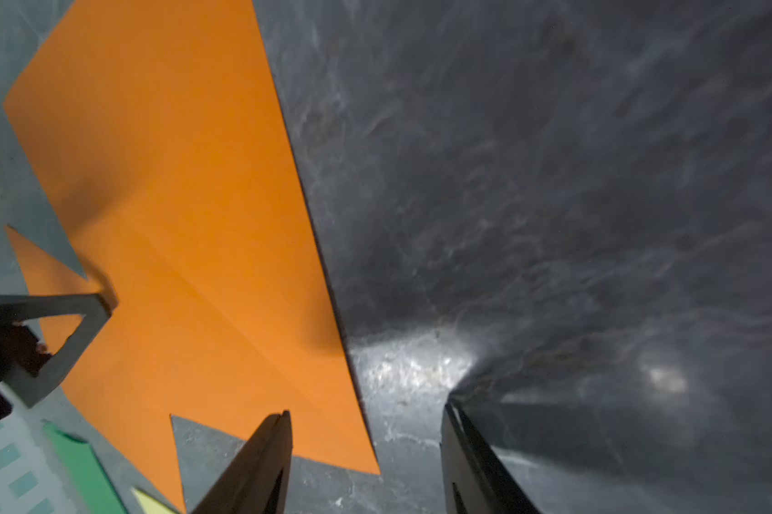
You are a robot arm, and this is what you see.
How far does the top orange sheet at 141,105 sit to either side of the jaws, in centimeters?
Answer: 8.7 cm to the left
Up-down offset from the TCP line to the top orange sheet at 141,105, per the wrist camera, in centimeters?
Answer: 8.6 cm up
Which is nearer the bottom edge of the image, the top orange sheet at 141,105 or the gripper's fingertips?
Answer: the gripper's fingertips
